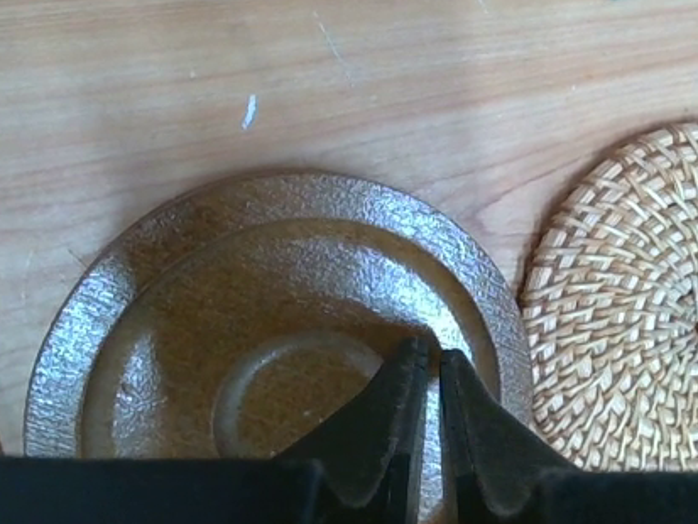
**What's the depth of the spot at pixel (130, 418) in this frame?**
14 cm

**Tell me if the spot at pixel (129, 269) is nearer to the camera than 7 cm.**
No

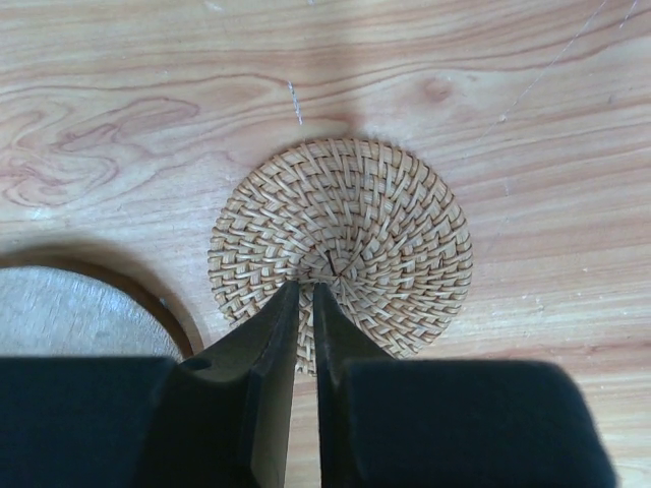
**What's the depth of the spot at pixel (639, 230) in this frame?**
15 cm

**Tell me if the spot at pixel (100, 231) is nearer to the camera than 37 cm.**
Yes

